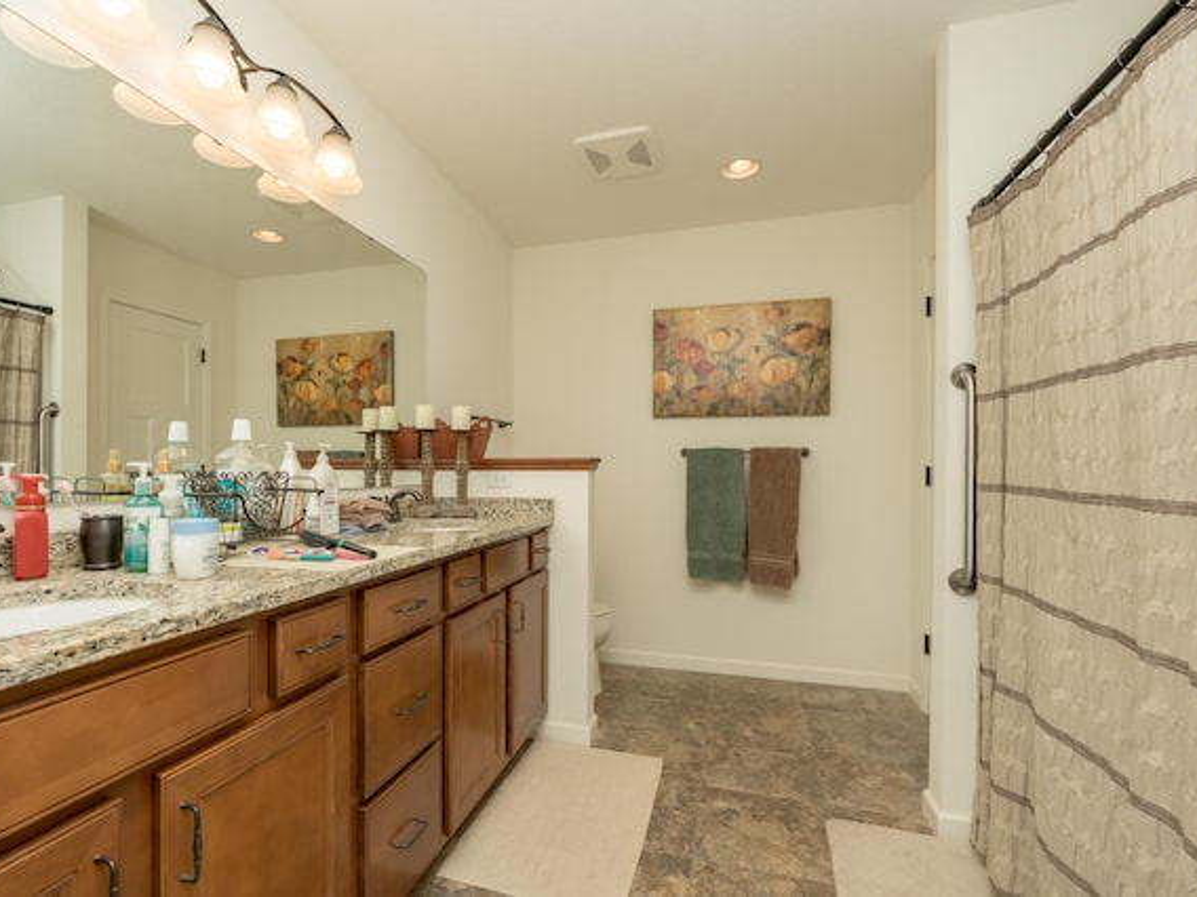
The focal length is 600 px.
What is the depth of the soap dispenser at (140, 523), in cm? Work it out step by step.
Edges: (149, 470), (125, 571)
Physical size ≈ 19.5 cm
Size in the image = sqrt((149 - 125)^2 + (571 - 470)^2) = 104 px
Distance = focal length * physical size / size in the image = 600 * 19.5 / 104 = 112.5 cm
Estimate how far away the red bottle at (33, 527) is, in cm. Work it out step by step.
Edges: (31, 473), (31, 580)
Physical size ≈ 19.0 cm
Size in the image = 580 - 473 = 107 px
Distance = focal length * physical size / size in the image = 600 * 19.0 / 107 = 106.5 cm
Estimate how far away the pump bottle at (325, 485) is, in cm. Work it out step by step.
Edges: (324, 446), (324, 534)
Physical size ≈ 25.0 cm
Size in the image = 534 - 446 = 88 px
Distance = focal length * physical size / size in the image = 600 * 25.0 / 88 = 170.5 cm
